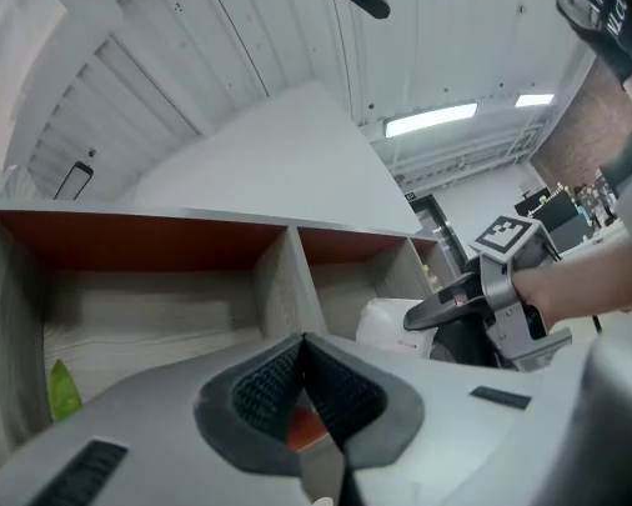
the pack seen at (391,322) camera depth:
22 centimeters
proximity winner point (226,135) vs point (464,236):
Point (226,135)
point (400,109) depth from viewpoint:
173 centimeters
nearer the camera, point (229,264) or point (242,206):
Point (229,264)
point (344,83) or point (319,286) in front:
Point (319,286)
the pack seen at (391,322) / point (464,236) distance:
383 centimeters
